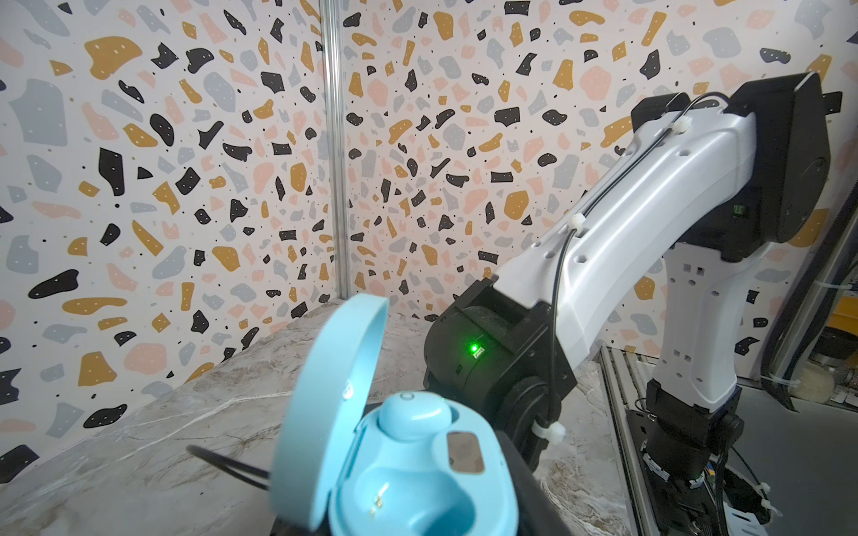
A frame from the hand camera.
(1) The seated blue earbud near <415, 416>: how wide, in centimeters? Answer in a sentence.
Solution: To fit around the seated blue earbud near <415, 416>, the fingers should spread 1.3 centimeters.
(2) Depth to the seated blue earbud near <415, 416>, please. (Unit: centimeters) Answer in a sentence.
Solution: Relative to the camera, the seated blue earbud near <415, 416> sits at a depth of 8.2 centimeters.
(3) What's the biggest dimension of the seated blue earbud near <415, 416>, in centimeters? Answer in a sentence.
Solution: The physical length of the seated blue earbud near <415, 416> comes to roughly 2.0 centimeters.
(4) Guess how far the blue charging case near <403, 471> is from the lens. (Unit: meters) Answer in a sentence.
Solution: The range from the camera to the blue charging case near <403, 471> is 0.071 meters.
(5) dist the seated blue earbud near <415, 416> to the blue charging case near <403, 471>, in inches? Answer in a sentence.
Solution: Between the seated blue earbud near <415, 416> and the blue charging case near <403, 471>, the distance is 0.5 inches.
